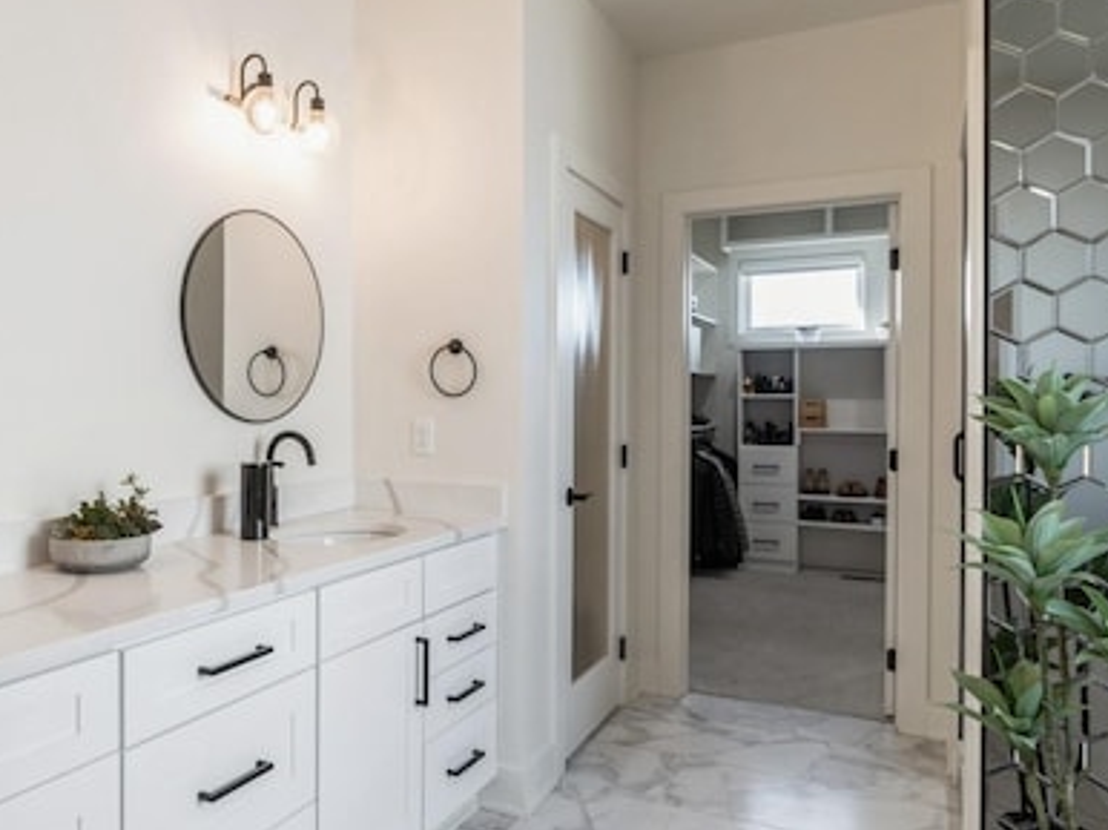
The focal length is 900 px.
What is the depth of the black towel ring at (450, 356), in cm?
287.7
